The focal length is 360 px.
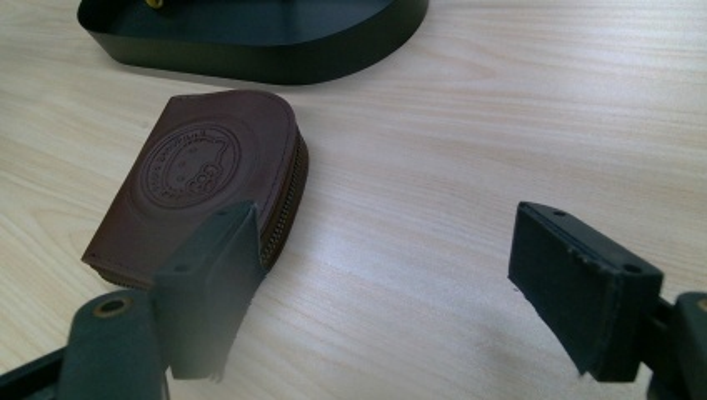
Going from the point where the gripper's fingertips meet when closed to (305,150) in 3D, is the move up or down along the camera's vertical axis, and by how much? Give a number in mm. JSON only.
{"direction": "up", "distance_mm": 32}

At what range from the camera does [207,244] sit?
2.90 inches

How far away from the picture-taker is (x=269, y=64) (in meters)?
0.218

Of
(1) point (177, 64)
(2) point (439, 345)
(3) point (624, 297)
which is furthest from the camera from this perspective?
(1) point (177, 64)

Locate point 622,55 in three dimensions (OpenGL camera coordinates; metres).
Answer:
(0.139, 0.074, -0.185)

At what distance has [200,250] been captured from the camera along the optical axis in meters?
0.071

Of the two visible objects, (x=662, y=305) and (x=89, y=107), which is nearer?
(x=662, y=305)

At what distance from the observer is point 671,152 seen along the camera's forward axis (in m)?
0.153

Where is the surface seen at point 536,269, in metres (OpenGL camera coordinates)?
(0.043, -0.016, -0.085)

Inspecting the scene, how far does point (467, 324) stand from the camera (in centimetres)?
13.5

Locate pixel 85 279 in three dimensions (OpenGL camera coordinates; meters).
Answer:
(-0.136, -0.041, -0.183)

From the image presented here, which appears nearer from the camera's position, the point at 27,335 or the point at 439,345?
the point at 439,345

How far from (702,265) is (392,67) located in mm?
170

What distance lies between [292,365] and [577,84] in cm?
18.9

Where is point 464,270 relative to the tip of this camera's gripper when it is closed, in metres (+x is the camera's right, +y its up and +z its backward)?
(0.036, -0.022, -0.033)

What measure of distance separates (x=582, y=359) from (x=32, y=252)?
0.260 m

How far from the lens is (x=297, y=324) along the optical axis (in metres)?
0.149

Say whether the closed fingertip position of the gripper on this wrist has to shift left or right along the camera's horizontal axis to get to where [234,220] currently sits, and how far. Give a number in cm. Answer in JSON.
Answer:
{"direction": "left", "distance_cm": 3.6}

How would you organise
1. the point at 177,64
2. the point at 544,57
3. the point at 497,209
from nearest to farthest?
1. the point at 497,209
2. the point at 544,57
3. the point at 177,64

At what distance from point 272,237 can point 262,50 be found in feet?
0.391

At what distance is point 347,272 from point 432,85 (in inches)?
4.57

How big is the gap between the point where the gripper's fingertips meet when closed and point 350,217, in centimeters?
5.8

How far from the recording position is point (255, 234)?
0.093m

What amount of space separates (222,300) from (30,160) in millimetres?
268

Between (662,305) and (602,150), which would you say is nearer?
(662,305)

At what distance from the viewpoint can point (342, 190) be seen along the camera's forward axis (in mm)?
179

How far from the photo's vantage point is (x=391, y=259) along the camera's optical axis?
0.510 ft
